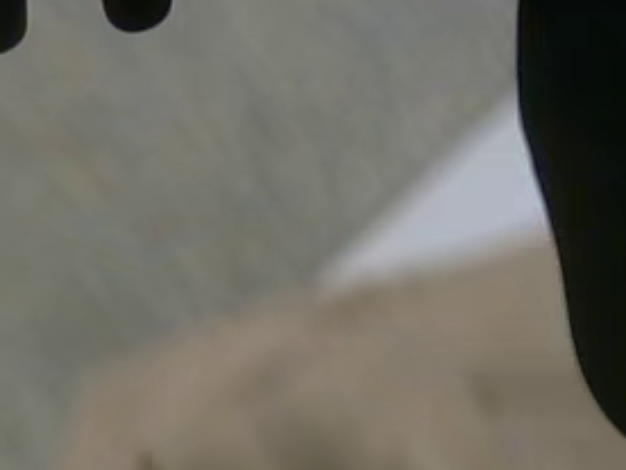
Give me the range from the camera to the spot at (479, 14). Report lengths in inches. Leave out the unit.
23.6
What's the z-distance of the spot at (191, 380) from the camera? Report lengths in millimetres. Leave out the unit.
361
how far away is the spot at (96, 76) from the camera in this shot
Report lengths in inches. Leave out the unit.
20.4
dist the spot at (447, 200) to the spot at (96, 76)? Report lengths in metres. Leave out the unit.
0.215
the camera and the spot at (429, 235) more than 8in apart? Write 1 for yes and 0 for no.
1
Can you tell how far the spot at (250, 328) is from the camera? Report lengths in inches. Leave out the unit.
15.3
